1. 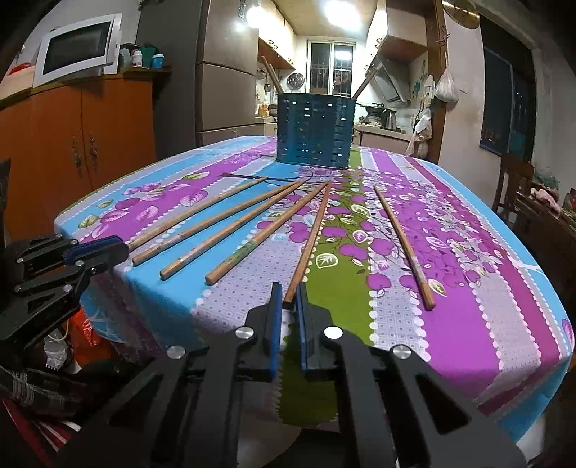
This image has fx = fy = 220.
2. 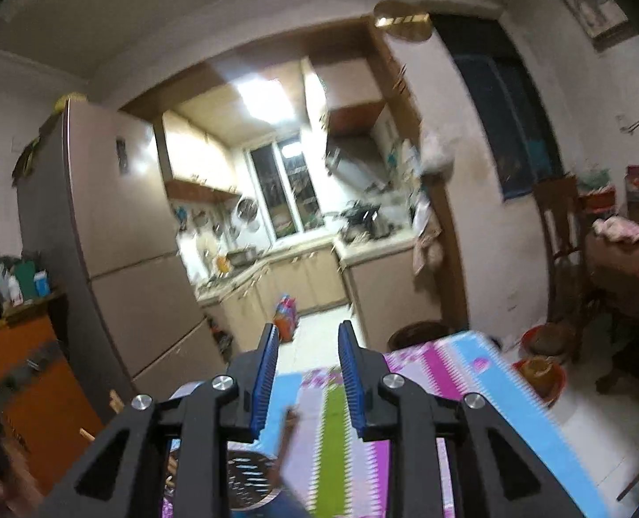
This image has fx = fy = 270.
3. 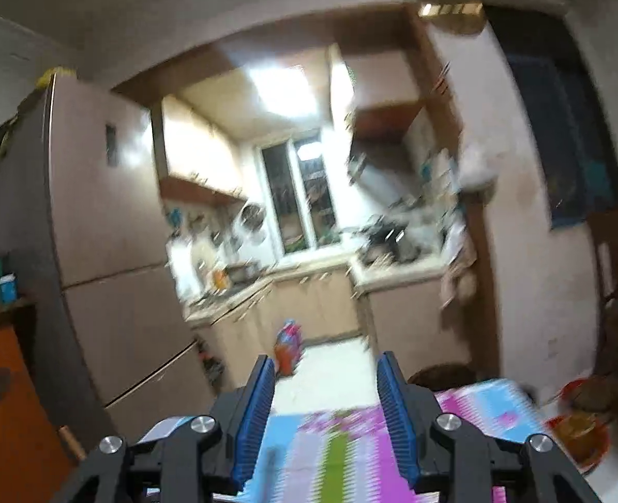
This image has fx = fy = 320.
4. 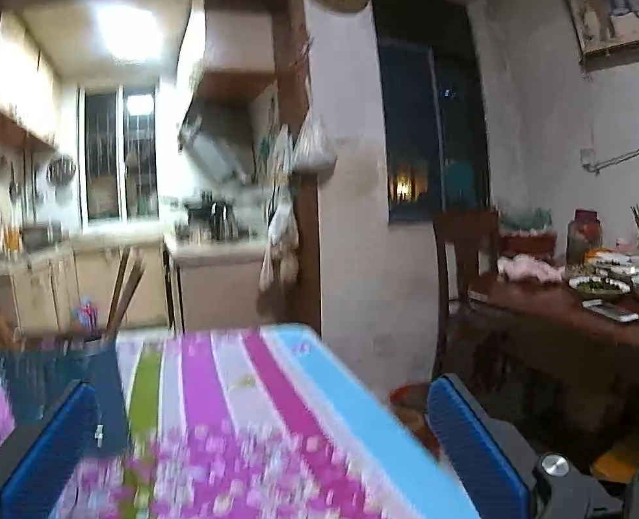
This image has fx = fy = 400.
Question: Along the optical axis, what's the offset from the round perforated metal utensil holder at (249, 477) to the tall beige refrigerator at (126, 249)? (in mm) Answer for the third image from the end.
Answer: 641 millimetres farther.

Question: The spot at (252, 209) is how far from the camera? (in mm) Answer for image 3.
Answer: Roughly 3527 millimetres.

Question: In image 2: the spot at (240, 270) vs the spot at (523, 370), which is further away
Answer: The spot at (240, 270) lies farther out.

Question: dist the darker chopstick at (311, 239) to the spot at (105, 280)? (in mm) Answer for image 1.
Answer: Approximately 196 millimetres.

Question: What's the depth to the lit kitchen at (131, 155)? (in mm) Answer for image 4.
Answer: Estimated at 3404 millimetres.

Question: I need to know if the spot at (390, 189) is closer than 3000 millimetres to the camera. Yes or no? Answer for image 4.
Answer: yes

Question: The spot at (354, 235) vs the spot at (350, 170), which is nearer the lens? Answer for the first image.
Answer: The spot at (354, 235), by the look of it.

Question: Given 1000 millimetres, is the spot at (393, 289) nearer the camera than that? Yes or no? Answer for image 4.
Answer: no

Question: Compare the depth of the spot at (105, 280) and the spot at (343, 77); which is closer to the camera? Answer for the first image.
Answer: The spot at (105, 280).

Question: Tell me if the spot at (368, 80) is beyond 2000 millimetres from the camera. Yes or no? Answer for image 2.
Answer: no

